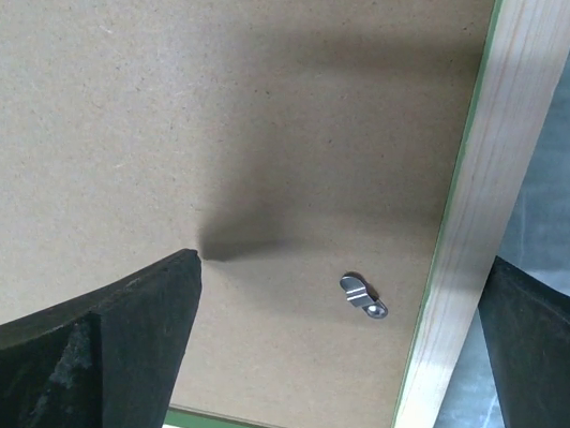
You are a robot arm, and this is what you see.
**Question:** Please determine whether the point at (470,309) is closer to the camera than the point at (323,331).
**Answer:** Yes

**Question:** The point at (351,219) — depth? (Unit: centimetres)
**Answer:** 14.1

**Question:** Give an estimate of the distance between the point at (470,309) and the point at (253,254). (Unit: centimetres)
**Answer:** 7.3

